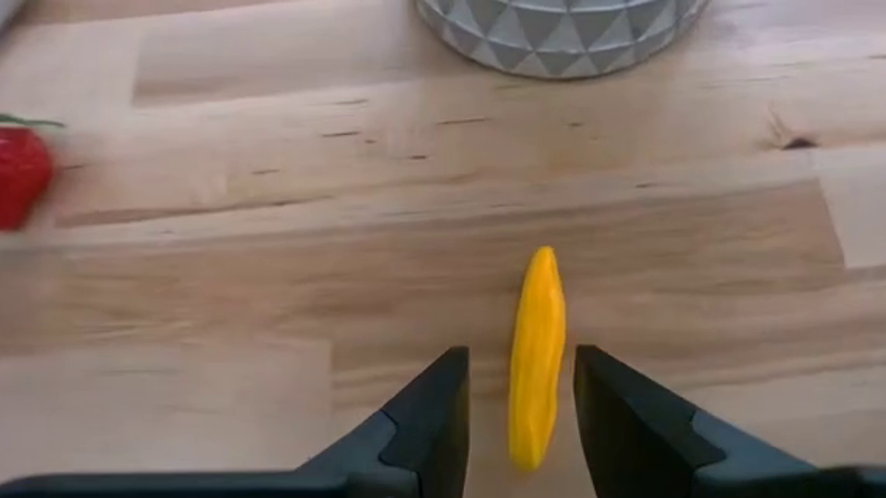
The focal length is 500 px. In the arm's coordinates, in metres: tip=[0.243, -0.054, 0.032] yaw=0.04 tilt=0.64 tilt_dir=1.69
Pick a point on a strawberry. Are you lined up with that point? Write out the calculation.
Strawberry: pixel (14, 165)
Spot straight below the gripper: (526, 380)
Gap right in the picture ≈ -0.165 m
Gap up in the picture ≈ 0.069 m
Picture right, in the arm's axes = (cos(yaw), sin(yaw)) = (cos(0.04), sin(0.04)) = (0.999, 0.040)
Picture up, in the arm's axes = (-sin(yaw), cos(yaw)) = (-0.040, 0.999)
Move = gap right × picture right + gap up × picture up = -0.165 × (0.999, 0.040) + 0.069 × (-0.040, 0.999) = (-0.168, 0.062) m
Goal = tip + move = (0.243, -0.054) + (-0.168, 0.062) = (0.075, 0.008) m
Length of the move = √((-0.168)² + 0.062²) = 0.179 m
Lined up (within 0.02 m)? 0.179 ≥ 0.02, so no
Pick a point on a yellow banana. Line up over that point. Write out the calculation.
Yellow banana: pixel (539, 335)
Spot straight below the gripper: (526, 380)
Gap right in the picture ≈ 0.005 m
Gap up in the picture ≈ 0.014 m
Picture right, in the arm's axes = (cos(yaw), sin(yaw)) = (cos(0.04), sin(0.04)) = (0.999, 0.040)
Picture up, in the arm's axes = (-sin(yaw), cos(yaw)) = (-0.040, 0.999)
Move = gap right × picture right + gap up × picture up = 0.005 × (0.999, 0.040) + 0.014 × (-0.040, 0.999) = (0.004, 0.014) m
Goal = tip + move = (0.243, -0.054) + (0.004, 0.014) = (0.247, -0.040) m
Length of the move = √(0.004² + 0.014²) = 0.015 m
Lined up to begin with (within 0.02 m)? 0.015 < 0.02, so yes
